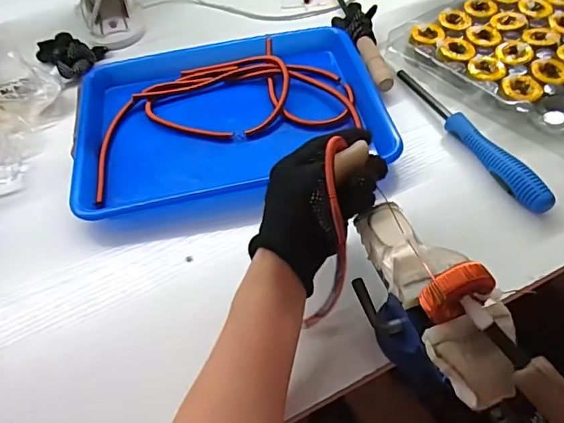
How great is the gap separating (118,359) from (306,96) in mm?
349

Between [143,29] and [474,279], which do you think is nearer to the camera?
[474,279]

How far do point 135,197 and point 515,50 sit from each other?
1.481ft

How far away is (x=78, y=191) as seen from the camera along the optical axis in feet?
1.550

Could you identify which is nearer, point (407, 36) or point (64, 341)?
point (64, 341)

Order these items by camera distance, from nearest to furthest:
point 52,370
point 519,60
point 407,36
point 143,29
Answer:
1. point 52,370
2. point 519,60
3. point 407,36
4. point 143,29

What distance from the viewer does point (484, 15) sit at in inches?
23.16

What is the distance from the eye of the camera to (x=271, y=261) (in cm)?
33.2

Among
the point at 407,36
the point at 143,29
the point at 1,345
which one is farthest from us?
the point at 143,29

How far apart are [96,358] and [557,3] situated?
670 millimetres

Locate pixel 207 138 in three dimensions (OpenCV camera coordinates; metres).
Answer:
(-0.084, -0.082, 0.530)

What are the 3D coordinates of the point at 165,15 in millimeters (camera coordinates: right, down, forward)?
(-173, -290, 699)

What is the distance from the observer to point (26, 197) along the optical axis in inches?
20.40

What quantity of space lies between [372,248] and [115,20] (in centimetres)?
54.8

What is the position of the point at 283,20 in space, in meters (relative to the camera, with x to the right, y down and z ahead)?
(0.002, -0.276, 0.684)

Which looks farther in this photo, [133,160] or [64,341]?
[133,160]

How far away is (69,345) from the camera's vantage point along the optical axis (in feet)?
1.438

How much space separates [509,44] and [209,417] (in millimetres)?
511

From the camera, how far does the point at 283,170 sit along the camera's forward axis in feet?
1.266

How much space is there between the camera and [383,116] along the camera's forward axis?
0.506m

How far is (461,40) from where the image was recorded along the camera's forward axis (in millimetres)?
551

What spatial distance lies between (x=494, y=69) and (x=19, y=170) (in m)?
0.533

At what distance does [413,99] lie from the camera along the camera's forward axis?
21.97 inches
